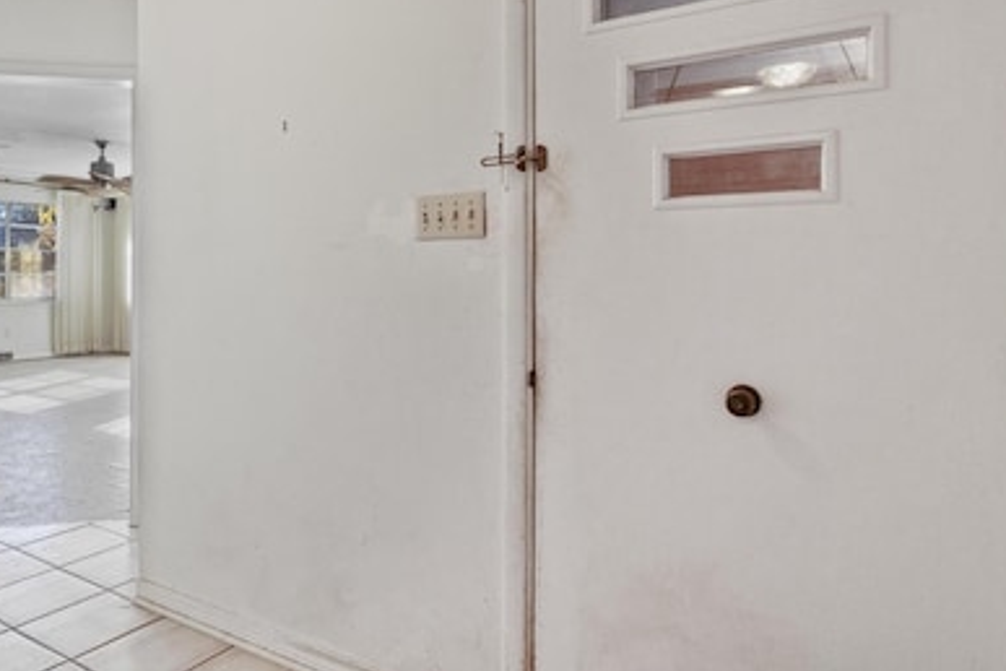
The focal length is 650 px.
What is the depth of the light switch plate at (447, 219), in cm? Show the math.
Endpoints: (415, 216), (486, 216)
Actual span ≈ 19.0 cm
Span in pixels = 486 - 415 = 71 px
Distance from the camera = focal length * actual span / span in pixels = 650 * 19.0 / 71 = 173.9 cm
